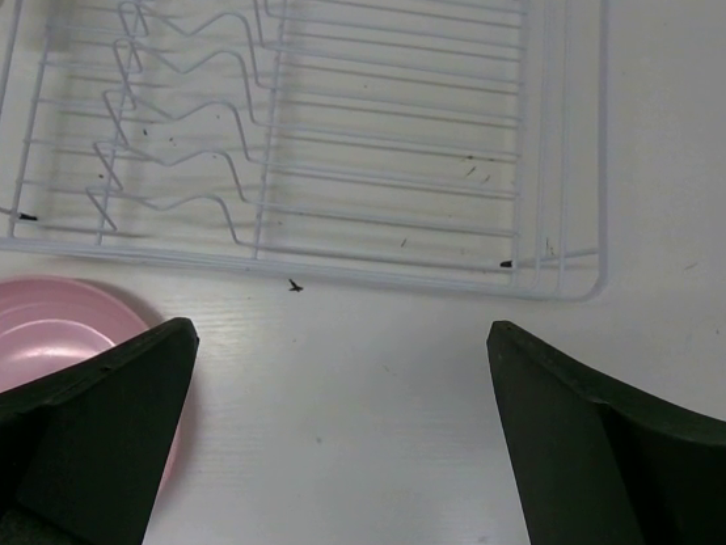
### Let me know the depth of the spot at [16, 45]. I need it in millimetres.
386mm

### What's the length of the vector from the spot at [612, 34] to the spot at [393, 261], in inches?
10.9in

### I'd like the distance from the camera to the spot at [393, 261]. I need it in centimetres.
39.7cm

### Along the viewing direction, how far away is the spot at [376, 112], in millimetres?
408mm

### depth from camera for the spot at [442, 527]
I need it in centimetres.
37.9cm

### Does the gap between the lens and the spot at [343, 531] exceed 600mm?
no

